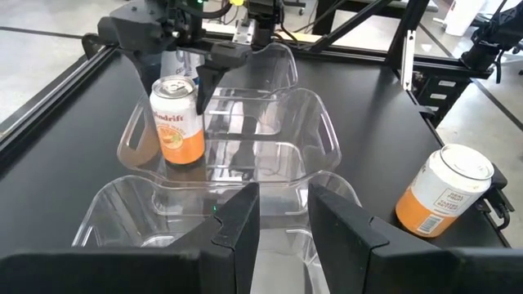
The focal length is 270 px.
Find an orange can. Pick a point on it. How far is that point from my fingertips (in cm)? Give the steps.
Where the fingertips would meet: at (288, 195), depth ≈ 11.0 cm
Orange can: at (451, 182), depth ≈ 28.6 cm
Ahead = object depth - fingertip depth = 28.6 - 11.0 = 17.6 cm
Right of the fingertips ≈ 19.5 cm
Down from the fingertips ≈ 1.7 cm
Total distance = √(ahead² + right² + down²) = √(17.6² + 19.5² + 1.7²) = 26.3 cm
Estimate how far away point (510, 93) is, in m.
2.475
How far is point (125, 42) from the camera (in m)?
0.273
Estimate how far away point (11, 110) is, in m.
1.814
